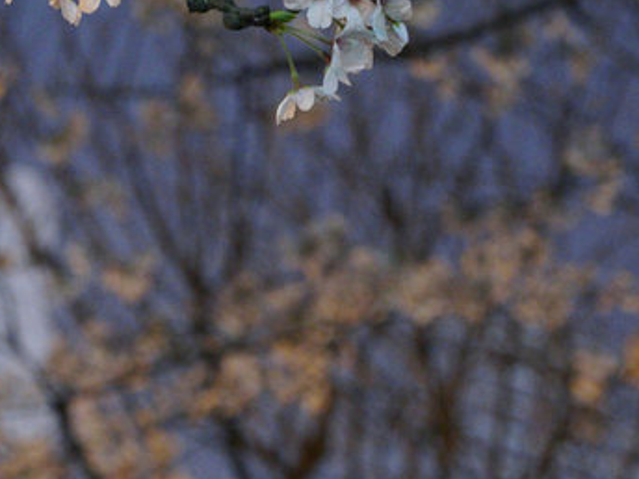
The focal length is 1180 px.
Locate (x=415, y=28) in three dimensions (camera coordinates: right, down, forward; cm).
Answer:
(24, -53, 299)

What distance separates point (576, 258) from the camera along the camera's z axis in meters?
3.19

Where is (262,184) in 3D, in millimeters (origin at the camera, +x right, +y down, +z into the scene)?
(-140, -135, 2891)

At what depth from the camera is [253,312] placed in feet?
9.05

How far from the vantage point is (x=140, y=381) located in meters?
2.39

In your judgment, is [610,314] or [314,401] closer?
[314,401]

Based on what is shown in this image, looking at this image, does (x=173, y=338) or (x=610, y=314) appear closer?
(x=173, y=338)

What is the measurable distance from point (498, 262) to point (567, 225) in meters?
0.26

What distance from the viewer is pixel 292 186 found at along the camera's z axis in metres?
3.06

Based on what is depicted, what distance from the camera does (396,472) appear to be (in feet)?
8.61

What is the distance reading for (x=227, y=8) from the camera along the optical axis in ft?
1.84

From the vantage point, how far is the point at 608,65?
10.0 feet

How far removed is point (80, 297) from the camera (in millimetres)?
2908

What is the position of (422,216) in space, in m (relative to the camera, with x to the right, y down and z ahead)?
(0.24, -0.06, 2.88)

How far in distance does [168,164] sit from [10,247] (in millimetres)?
441

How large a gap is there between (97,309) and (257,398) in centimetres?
51

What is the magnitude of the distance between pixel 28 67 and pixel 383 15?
2.47 metres

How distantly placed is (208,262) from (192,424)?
1.30ft

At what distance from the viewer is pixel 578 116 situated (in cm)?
298

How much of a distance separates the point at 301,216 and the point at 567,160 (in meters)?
0.71
